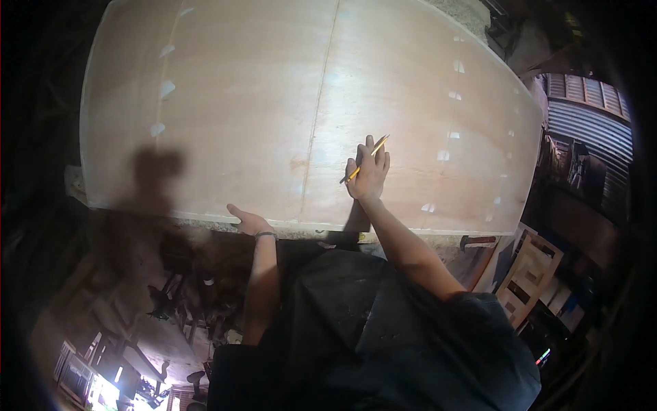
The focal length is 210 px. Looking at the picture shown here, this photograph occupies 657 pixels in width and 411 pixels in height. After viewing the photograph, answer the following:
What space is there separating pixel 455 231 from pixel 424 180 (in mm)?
332

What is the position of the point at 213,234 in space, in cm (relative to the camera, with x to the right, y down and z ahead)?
(-80.2, 17.3, 141.2)

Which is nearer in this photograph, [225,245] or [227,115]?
[227,115]

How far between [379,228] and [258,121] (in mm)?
379

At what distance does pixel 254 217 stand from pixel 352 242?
336 mm

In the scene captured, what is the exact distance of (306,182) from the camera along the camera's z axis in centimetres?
53.5

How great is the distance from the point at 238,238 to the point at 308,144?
1235mm

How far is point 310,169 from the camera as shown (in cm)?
52.2

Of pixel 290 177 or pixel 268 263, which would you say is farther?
pixel 290 177

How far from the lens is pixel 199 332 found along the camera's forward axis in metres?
1.65

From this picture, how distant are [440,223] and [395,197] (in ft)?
0.85

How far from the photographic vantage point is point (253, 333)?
0.32 meters

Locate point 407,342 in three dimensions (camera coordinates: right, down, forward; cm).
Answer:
(9.5, 14.3, 18.4)

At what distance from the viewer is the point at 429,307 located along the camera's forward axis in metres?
0.23

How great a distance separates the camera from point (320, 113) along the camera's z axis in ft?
1.52

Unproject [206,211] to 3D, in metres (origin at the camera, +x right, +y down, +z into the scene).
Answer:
(-0.315, 0.001, 0.519)

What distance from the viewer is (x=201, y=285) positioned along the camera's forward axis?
1482 mm

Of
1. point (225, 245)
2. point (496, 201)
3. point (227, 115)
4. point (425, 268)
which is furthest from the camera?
point (225, 245)

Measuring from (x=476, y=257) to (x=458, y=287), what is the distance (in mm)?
2236

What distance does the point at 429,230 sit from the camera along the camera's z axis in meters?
0.68

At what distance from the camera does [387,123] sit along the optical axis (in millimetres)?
498

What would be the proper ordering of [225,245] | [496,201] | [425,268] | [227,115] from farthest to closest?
1. [225,245]
2. [496,201]
3. [227,115]
4. [425,268]

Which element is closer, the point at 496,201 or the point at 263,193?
the point at 263,193
